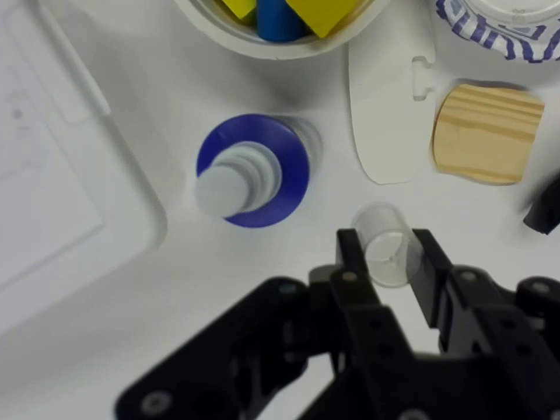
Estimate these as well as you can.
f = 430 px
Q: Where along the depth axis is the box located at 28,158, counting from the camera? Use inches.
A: Roughly 8.8 in
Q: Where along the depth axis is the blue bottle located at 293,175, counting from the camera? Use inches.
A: Roughly 7.5 in
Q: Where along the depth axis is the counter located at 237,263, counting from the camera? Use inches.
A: Roughly 13.8 in
